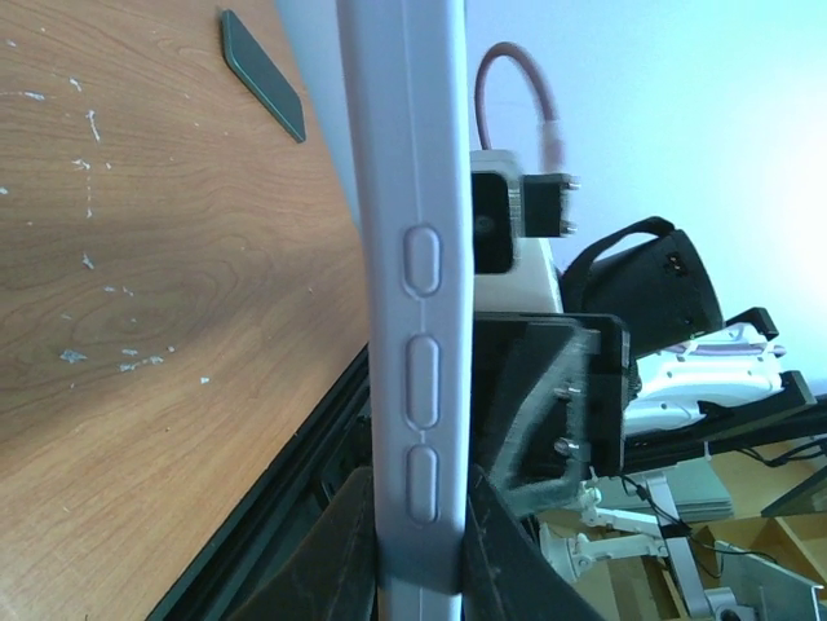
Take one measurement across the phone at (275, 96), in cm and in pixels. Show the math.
Real size ~ 15.1 cm
Opposite edges: (221, 26), (306, 135)
Size in pixels = sqrt((306 - 221)**2 + (135 - 26)**2) = 138 px
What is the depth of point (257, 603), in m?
0.056
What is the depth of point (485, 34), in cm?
66.5
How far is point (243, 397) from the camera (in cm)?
35.7
